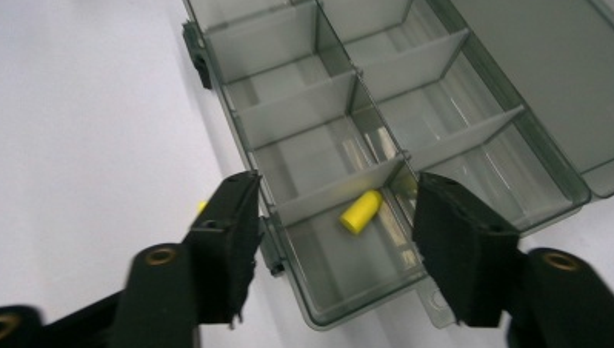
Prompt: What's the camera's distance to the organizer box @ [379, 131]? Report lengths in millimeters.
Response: The depth is 162 mm.

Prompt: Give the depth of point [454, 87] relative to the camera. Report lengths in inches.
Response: Estimated at 8.0 in.

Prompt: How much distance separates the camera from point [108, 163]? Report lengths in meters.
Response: It's 0.191 m away.

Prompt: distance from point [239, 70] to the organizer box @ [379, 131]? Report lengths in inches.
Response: Looks like 3.7 in.

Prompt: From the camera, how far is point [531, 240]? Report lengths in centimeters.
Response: Roughly 17.7 cm from the viewpoint.

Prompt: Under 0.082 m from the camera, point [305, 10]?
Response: no

